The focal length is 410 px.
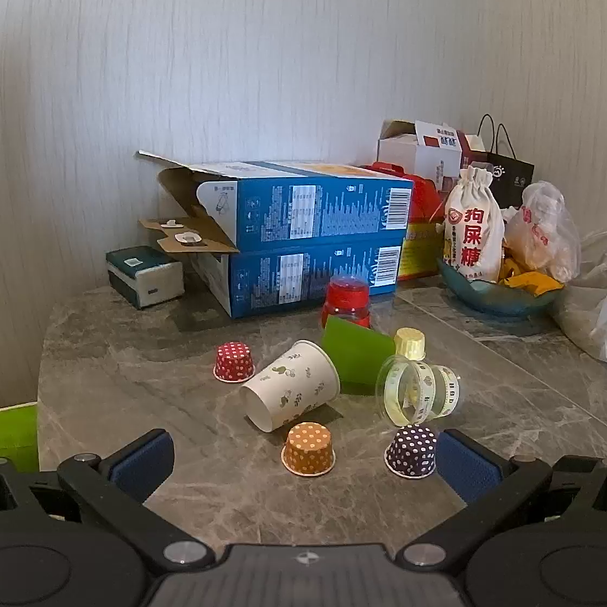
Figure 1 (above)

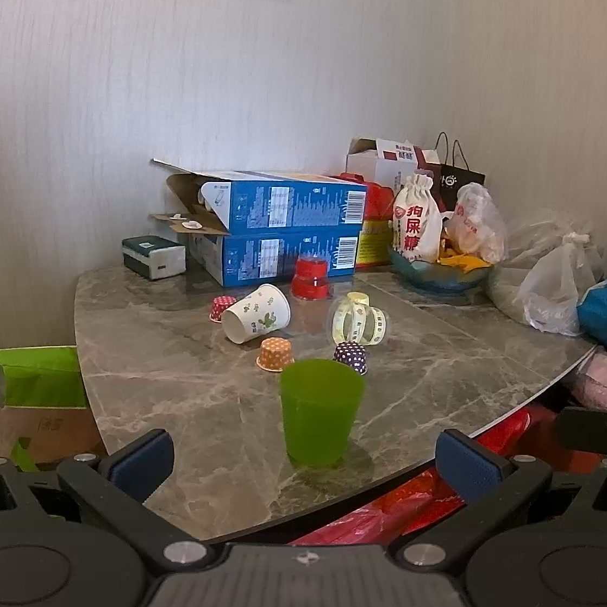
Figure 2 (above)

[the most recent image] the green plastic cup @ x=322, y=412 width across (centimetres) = 6.1
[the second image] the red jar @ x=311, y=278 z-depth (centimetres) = 69.6
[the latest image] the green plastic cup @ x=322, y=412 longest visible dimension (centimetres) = 9.9
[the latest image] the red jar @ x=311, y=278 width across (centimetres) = 6.2
